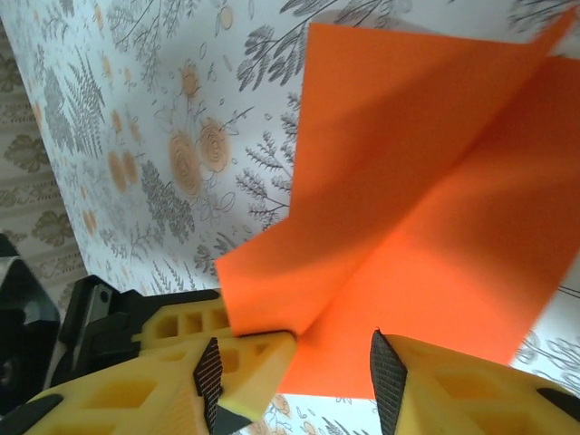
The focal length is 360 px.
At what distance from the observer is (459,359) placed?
0.243 feet

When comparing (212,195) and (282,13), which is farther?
(212,195)

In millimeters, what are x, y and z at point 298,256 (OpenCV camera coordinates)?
(2, 14, 127)

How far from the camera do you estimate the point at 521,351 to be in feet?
0.334

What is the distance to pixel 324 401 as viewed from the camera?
0.605 feet

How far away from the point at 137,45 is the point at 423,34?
20.2 cm

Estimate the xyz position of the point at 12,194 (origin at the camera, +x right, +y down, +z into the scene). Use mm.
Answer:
(-490, -40, 611)

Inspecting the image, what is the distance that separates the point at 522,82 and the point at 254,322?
120 mm

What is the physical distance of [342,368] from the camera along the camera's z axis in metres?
0.155

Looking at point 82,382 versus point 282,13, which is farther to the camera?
point 282,13

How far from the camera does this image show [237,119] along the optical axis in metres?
0.171

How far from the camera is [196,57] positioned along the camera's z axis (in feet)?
0.599

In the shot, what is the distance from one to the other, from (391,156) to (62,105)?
457mm

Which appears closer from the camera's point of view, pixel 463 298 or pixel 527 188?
pixel 527 188

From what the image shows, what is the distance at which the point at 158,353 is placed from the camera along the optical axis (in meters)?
0.079

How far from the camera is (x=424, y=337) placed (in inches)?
4.83

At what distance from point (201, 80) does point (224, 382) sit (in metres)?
0.146
